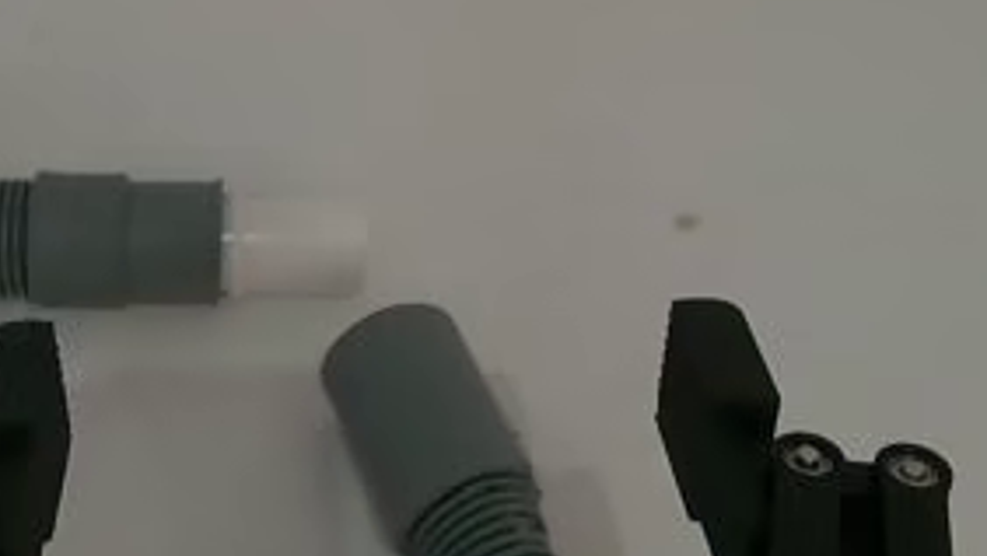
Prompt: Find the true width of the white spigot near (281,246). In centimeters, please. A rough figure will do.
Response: 2 cm

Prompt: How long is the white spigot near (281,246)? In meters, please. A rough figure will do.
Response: 0.03 m

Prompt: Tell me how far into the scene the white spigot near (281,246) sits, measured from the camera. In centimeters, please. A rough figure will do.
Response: 27 cm

